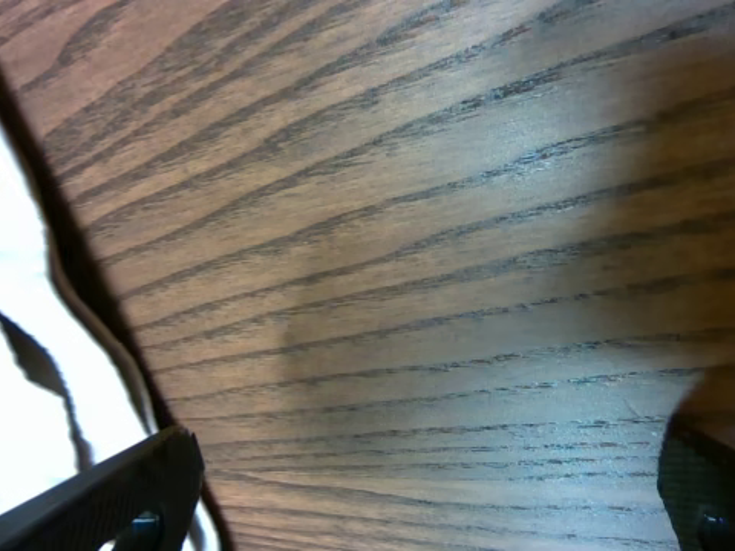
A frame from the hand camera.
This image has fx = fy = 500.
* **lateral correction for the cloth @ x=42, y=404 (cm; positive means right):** -13
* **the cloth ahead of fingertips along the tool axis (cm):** 6
